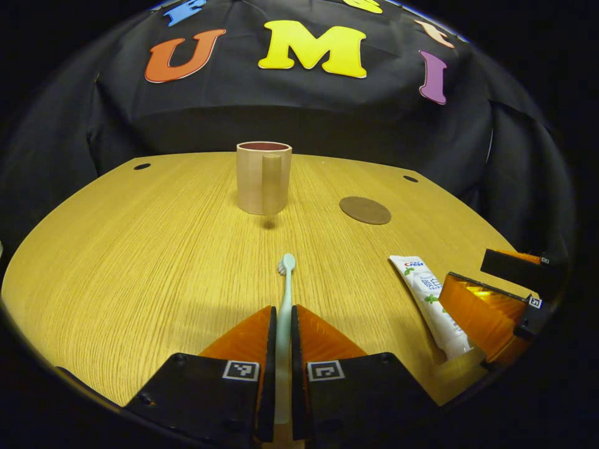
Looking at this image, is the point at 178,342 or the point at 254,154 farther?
the point at 254,154

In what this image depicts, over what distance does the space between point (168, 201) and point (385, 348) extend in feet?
1.165

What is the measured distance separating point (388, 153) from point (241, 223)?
0.586 meters

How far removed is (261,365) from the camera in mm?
69

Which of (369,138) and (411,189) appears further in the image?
(369,138)

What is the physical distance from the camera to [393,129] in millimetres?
535

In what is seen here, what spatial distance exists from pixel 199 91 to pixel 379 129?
0.570 m

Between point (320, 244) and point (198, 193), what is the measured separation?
222 millimetres

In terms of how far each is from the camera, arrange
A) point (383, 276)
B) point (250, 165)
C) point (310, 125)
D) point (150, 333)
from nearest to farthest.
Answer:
point (150, 333)
point (383, 276)
point (250, 165)
point (310, 125)

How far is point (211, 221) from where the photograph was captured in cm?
24.0

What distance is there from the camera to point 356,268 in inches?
8.02

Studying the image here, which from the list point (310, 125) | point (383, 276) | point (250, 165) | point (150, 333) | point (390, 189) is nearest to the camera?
point (150, 333)

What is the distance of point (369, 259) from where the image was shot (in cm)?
21.7

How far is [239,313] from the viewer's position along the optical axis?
141mm

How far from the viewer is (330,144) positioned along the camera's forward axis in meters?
0.564

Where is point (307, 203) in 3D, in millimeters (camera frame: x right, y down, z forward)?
(13, -37, 312)

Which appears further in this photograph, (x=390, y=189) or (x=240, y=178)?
(x=390, y=189)

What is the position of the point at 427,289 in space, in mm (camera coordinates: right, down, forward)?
(131, 73, 161)

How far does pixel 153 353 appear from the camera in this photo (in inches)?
3.45

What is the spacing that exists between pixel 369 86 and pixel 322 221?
0.539m

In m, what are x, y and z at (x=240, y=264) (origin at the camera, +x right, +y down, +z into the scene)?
(-0.058, 0.045, 0.188)

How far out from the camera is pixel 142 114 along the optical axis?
393mm

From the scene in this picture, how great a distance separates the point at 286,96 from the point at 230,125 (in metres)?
0.185
